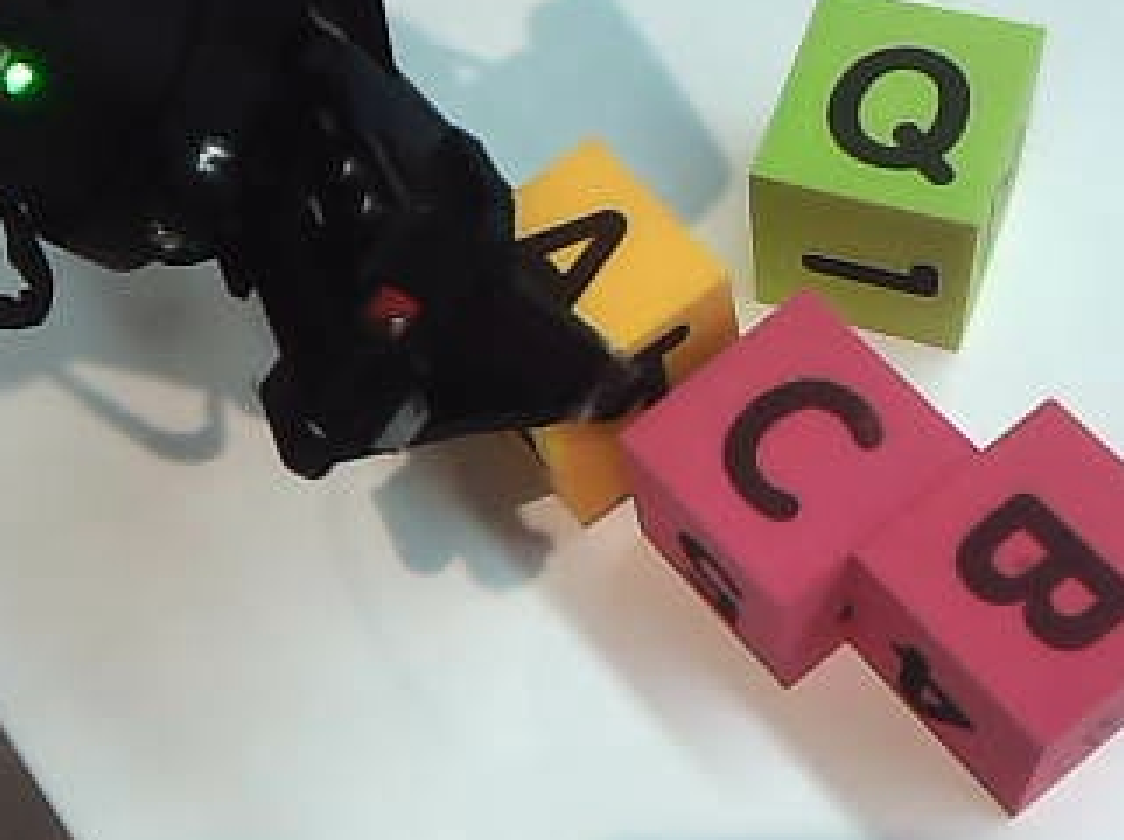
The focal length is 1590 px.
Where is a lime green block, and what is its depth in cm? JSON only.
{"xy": [884, 173], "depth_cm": 33.6}
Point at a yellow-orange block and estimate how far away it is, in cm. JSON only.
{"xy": [649, 288], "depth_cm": 33.2}
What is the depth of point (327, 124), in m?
0.262
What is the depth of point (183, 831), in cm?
35.9
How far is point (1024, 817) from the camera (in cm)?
32.9
